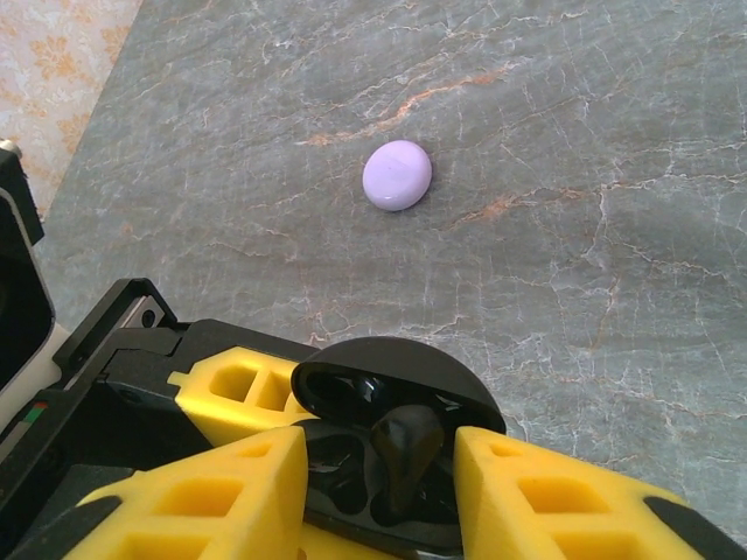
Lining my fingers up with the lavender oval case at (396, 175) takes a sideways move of 1.2 cm right.
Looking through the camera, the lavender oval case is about 30.5 cm away.
